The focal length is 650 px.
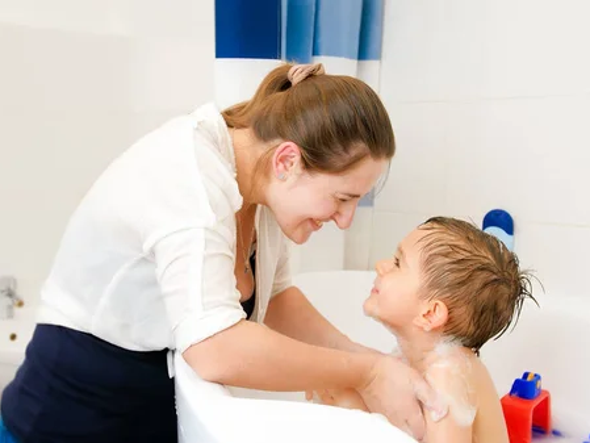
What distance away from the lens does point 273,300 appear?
1.29 meters

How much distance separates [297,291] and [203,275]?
0.54m

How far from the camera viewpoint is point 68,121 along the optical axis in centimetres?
210

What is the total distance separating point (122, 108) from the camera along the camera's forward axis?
221 cm

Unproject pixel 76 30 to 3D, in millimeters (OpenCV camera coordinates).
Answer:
(-706, -617, 2092)

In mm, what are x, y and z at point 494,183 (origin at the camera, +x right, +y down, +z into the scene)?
(510, -97, 1657)

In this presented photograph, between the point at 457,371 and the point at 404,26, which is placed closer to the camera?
the point at 457,371

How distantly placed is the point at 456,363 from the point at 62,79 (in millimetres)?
1601

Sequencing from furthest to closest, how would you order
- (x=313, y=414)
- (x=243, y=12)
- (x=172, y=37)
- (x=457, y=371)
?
(x=172, y=37)
(x=243, y=12)
(x=457, y=371)
(x=313, y=414)

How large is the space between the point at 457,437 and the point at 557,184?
2.70ft

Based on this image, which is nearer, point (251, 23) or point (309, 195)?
point (309, 195)

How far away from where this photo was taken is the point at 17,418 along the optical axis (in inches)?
41.0

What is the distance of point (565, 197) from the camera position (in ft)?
5.00

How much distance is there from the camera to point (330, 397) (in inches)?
39.4

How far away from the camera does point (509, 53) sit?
63.0 inches

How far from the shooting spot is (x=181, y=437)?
0.87m

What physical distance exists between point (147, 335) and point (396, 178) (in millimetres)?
1091

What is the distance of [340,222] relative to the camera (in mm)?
1059

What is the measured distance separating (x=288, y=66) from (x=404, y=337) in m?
0.50

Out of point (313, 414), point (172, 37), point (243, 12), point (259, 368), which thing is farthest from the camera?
point (172, 37)

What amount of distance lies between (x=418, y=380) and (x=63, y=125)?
1567 millimetres

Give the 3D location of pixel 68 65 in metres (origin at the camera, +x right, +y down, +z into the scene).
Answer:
(-0.73, -0.50, 2.08)

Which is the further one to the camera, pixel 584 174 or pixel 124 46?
pixel 124 46
